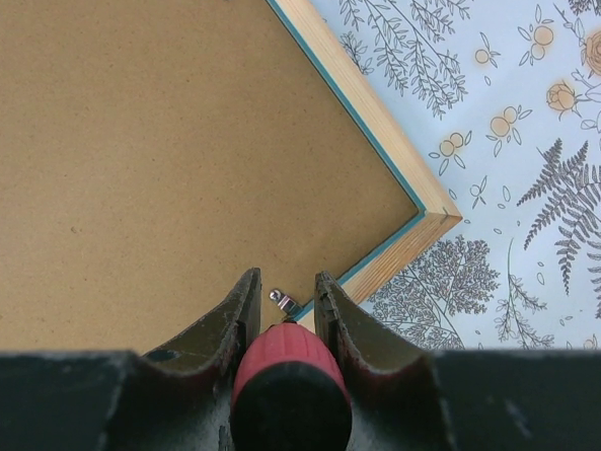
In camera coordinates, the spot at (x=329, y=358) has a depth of 8.6 cm.
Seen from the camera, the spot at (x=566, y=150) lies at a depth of 25.1 cm.
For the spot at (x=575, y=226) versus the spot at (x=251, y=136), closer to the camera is the spot at (x=251, y=136).
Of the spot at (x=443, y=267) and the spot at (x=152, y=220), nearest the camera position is the spot at (x=152, y=220).
